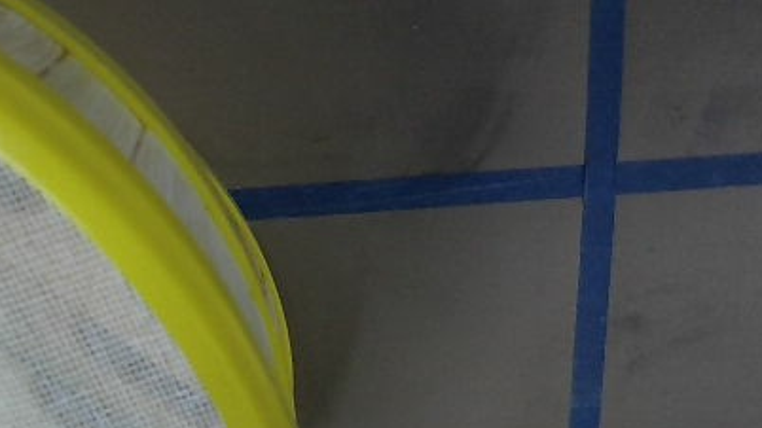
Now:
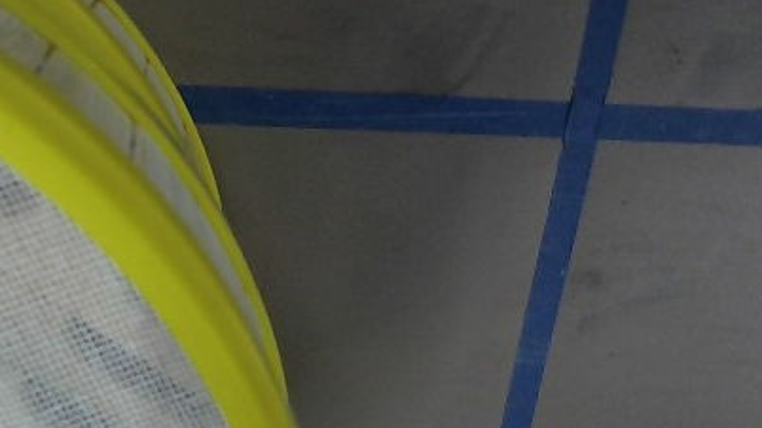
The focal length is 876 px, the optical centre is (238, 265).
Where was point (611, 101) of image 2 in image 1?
[622, 160]
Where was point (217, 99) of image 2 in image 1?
[264, 198]
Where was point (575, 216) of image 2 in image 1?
[606, 267]
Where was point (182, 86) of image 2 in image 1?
[233, 190]
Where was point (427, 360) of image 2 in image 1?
[485, 412]
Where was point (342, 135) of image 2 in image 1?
[378, 216]
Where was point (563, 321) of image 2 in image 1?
[611, 364]
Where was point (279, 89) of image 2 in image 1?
[317, 184]
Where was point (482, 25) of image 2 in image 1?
[491, 108]
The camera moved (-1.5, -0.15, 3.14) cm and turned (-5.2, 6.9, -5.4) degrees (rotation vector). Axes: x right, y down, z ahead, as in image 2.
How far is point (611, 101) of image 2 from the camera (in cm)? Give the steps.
In image 1: (622, 160)
Lens distortion: small
With the camera's turn undone = (622, 160) rotated by (5.2, -6.9, 5.4) degrees = (518, 116)
Disparity in x = 518 - 611 = -93 px
Pixels from centre = 518 - 238 = 280 px
Depth = (focal length * move right - pixels from centre * move ahead) / disparity = (876 * (-1.5) - 280 * 3.14) / (-93) = (-1314 - 879.2) / (-93) = -2193.2 / (-93) = 23.6 cm
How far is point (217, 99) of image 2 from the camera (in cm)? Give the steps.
In image 1: (264, 198)
Lens distortion: small
With the camera's turn undone = (264, 198) rotated by (5.2, -6.9, 5.4) degrees = (168, 115)
Disparity in x = 168 - 217 = -49 px
Pixels from centre = 168 - 238 = -70 px
Depth = (focal length * move right - pixels from centre * move ahead) / disparity = (876 * (-1.5) - (-70) * 3.14) / (-49) = (-1314 - (-219.8)) / (-49) = -1094.2 / (-49) = 22.3 cm
